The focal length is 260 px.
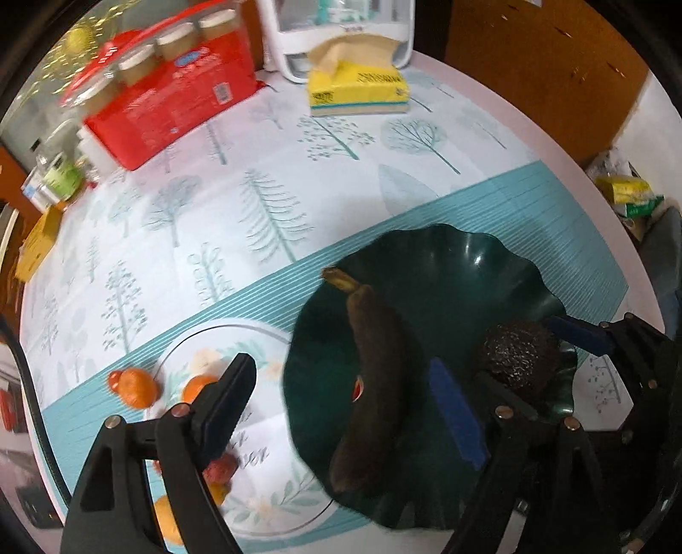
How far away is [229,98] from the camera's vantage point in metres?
0.325

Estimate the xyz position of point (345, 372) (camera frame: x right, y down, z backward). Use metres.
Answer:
(0.004, 0.059, -0.177)

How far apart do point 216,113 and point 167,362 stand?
392mm

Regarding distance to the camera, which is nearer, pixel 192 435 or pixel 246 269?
pixel 192 435

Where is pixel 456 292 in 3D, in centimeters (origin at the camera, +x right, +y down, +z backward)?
(9.4, 0.3, -19.5)

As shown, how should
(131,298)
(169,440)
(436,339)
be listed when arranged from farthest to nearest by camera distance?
(131,298)
(436,339)
(169,440)

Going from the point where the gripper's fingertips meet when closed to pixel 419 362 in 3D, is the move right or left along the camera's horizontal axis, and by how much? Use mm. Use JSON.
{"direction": "right", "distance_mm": 59}

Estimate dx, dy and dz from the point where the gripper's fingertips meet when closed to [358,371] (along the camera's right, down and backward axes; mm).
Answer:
(14, 24, -49)

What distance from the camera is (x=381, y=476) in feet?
0.469

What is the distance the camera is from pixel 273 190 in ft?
0.846

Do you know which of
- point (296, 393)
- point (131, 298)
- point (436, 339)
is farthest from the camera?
point (131, 298)

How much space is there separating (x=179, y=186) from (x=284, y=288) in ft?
0.716

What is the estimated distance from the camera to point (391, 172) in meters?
0.256

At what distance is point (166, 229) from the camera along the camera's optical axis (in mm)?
253

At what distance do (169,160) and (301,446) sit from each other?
414mm

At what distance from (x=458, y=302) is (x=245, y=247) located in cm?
19.4

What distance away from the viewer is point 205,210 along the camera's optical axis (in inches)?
10.08

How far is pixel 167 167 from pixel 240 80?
18.7 centimetres

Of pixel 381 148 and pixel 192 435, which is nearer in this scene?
pixel 192 435

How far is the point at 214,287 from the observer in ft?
0.728

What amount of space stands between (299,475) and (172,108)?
1.598 ft

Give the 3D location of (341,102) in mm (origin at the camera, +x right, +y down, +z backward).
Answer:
(3, -244, -282)

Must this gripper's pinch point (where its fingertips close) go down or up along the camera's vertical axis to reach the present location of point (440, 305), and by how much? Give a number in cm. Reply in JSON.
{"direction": "up", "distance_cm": 2.2}

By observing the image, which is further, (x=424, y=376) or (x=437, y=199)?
(x=437, y=199)

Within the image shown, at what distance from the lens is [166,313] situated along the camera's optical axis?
0.707ft

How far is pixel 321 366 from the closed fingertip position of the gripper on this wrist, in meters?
0.048

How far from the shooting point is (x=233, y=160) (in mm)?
283
